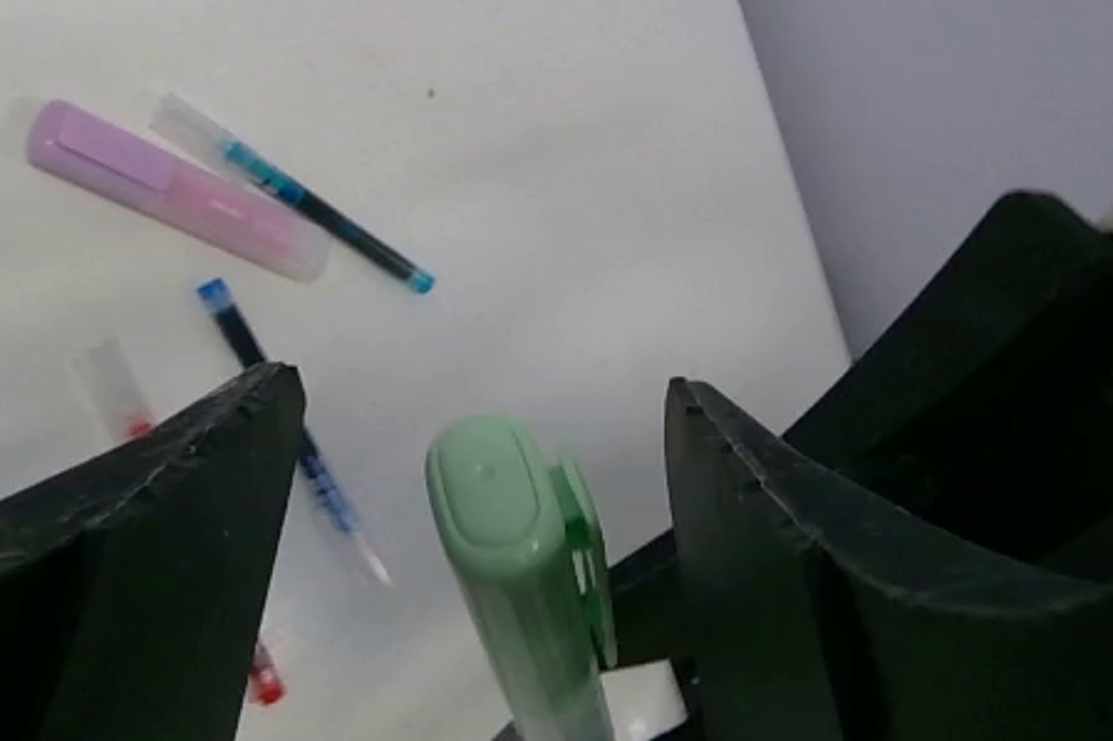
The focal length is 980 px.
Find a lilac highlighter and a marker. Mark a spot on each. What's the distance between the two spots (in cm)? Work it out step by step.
Lilac highlighter: at (78, 147), depth ≈ 31.9 cm
Marker: at (187, 127), depth ≈ 36.5 cm
Offset in the image plane ≈ 2.5 cm
Depth offset = 36.5 − 31.9 = 4.6 cm
Distance = √(offset in the image plane² + depth offset²) = √(2.5² + 4.6²) = 5.2 cm
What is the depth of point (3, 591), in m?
0.069
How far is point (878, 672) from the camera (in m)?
0.065
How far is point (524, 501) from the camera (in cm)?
10.9
